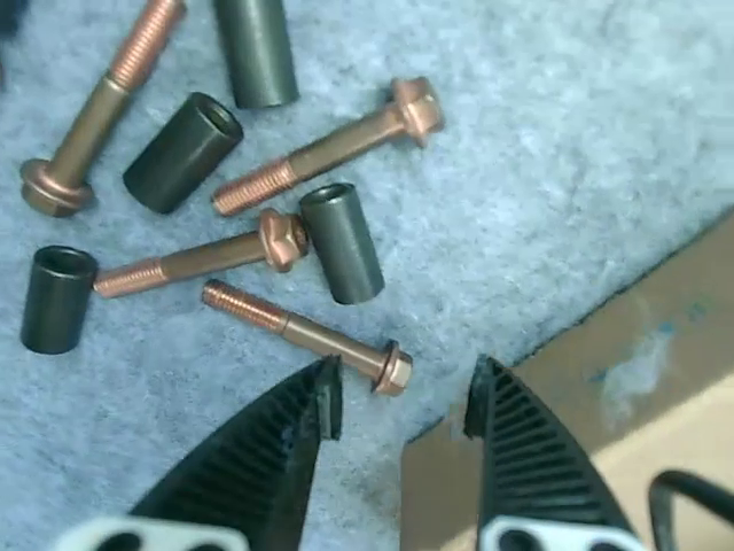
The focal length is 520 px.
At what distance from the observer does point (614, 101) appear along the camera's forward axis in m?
0.15

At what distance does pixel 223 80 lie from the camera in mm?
149

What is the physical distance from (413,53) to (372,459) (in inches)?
5.97

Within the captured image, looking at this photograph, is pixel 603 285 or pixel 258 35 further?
pixel 603 285

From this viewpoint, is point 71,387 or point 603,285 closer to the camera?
point 603,285

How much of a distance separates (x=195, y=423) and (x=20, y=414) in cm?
7.1

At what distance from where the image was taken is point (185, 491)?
0.08 m

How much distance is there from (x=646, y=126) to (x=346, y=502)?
181 millimetres

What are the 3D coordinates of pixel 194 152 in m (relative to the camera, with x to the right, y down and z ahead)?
(-0.051, -0.034, 0.144)

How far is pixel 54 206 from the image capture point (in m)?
0.15

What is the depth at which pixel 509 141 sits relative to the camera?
154mm

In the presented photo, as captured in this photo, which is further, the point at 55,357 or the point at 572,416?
the point at 55,357

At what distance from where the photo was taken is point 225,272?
17.5cm

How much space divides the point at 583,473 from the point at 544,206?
3.73 inches

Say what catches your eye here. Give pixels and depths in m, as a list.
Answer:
- dark sleeve (341, 242): 0.155 m
- cardboard box (596, 344): 0.162 m

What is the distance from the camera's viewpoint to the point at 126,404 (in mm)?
202

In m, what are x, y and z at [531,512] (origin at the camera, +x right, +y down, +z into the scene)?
(0.023, 0.036, 0.080)

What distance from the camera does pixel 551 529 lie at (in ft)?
0.24
